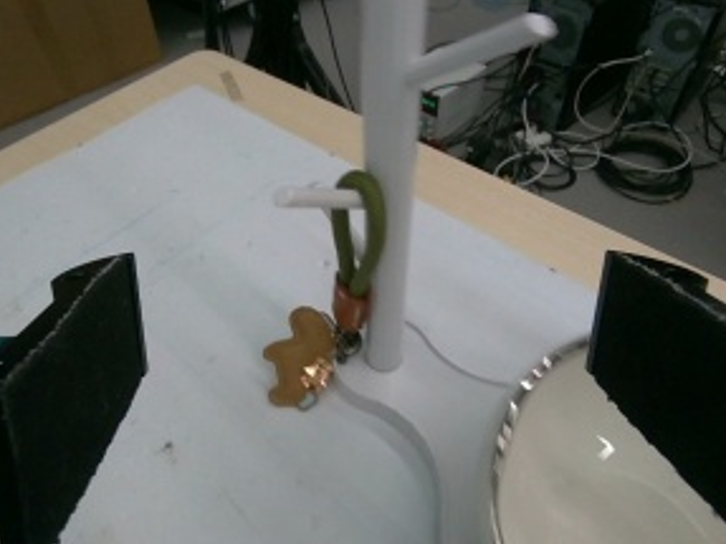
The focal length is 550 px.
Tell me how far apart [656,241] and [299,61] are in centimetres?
91.7

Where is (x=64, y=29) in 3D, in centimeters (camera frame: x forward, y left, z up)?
(160.5, 92.9, 75.8)

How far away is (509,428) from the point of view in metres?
0.207

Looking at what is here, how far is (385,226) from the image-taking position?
0.222 metres

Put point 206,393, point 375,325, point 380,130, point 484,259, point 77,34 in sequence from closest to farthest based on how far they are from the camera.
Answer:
point 380,130 < point 375,325 < point 206,393 < point 484,259 < point 77,34

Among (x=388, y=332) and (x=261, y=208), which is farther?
(x=261, y=208)

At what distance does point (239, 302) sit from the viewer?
0.358 metres

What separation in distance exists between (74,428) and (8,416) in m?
0.014

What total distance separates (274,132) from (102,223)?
168 mm

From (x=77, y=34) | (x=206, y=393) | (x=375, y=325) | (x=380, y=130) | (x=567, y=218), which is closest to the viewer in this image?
(x=380, y=130)

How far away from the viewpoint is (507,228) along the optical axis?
411 mm

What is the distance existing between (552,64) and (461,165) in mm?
1147

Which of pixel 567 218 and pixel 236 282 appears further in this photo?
pixel 567 218

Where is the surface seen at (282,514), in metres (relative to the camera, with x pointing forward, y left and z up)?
(0.270, 0.040, -0.120)

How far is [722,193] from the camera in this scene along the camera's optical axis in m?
1.364

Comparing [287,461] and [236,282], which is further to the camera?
[236,282]

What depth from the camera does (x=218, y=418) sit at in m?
0.304

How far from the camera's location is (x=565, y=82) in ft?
4.747

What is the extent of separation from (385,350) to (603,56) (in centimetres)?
144.8

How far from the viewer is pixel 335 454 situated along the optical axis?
0.291 meters

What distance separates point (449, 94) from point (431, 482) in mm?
1316

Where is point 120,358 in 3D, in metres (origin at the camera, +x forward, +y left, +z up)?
(0.084, 0.038, -0.014)

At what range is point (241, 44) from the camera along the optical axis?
78.25 inches
